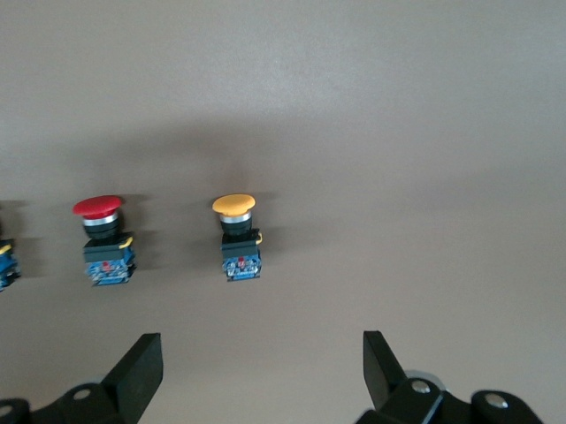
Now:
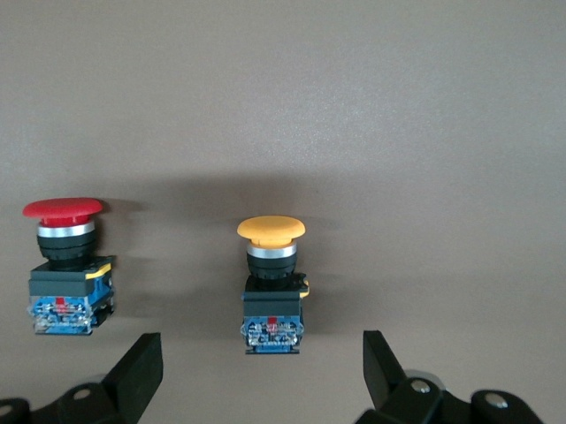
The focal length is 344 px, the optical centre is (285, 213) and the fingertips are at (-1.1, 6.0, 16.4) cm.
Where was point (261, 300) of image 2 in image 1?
[232, 248]
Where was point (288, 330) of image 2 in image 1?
[252, 264]
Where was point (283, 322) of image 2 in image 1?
[248, 259]
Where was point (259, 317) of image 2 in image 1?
[233, 258]
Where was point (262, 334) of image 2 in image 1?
[235, 268]
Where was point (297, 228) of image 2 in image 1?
[250, 202]
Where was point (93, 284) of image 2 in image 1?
[124, 251]
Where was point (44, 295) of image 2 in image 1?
[94, 261]
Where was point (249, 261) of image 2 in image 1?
[222, 225]
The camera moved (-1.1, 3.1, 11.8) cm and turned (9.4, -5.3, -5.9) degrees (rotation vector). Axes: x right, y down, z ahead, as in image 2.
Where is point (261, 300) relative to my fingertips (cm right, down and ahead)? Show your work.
Match in image 1: (232, 248)
Lens distortion: small
Corrected for the turn = (232, 248) rotated by (-9.4, 5.3, 5.9) degrees = (257, 302)
Disparity in x = 257 - 261 = -4 px, too small to triangulate
Estimated depth ≈ 19.7 cm
Right of the camera = (x - centre x) * depth / focal length = (261 - 285) * 19.7 / 344 = -1.4 cm
Down from the camera = (y - centre y) * depth / focal length = (300 - 213) * 19.7 / 344 = 5.0 cm
From the fingertips = (right, down, depth) - fingertips = (-1.4, 5.0, 19.7) - (-1.1, 6.0, 16.4) = (-0.3, -1.0, 3.3) cm
Would the fingertips close on that exact spot? no
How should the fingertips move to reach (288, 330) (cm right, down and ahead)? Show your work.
Match in image 1: (252, 264)
Lens distortion: small, but the shift is too small to rely on once the turn is undone
Estimated depth ≈ 20.0 cm
Right of the camera = (x - centre x) * depth / focal length = (288 - 285) * 20.0 / 344 = 0.2 cm
Down from the camera = (y - centre y) * depth / focal length = (330 - 213) * 20.0 / 344 = 6.8 cm
From the fingertips = (right, down, depth) - fingertips = (0.2, 6.8, 20.0) - (-1.1, 6.0, 16.4) = (1.3, 0.8, 3.6) cm
Would the fingertips close on that exact spot? no
